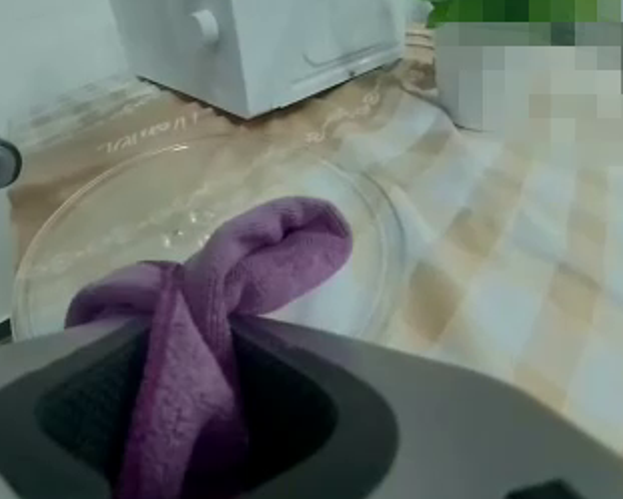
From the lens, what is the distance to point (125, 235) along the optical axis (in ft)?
0.613

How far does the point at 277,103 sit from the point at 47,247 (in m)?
0.257

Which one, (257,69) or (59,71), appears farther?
(59,71)

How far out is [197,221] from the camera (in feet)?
0.653

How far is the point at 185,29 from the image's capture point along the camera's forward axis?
10.27 inches

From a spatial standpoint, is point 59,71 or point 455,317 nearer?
point 455,317

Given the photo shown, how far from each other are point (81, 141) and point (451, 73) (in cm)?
43.7

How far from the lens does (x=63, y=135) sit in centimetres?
31.5

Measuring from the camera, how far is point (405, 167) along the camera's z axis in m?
0.243

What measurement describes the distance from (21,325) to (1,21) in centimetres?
82.4

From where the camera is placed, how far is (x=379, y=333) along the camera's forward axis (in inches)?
5.99

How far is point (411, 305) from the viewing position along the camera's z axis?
0.163 m

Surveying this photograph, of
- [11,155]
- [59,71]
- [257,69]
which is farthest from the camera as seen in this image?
[59,71]

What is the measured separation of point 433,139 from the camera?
0.268 meters

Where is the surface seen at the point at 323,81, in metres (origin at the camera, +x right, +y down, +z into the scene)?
(0.024, -0.188, 0.322)

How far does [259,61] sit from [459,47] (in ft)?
0.601

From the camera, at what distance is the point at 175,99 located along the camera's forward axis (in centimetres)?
37.5

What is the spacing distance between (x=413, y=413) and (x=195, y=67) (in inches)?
14.64

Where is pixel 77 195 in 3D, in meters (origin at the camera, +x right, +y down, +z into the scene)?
(-0.200, -0.039, 0.207)

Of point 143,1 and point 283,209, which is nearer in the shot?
point 283,209

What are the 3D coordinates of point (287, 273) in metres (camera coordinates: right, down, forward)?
(-0.009, 0.009, 0.123)

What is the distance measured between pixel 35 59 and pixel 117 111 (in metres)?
0.471

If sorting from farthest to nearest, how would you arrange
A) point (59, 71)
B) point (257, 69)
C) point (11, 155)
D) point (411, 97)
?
1. point (59, 71)
2. point (411, 97)
3. point (257, 69)
4. point (11, 155)
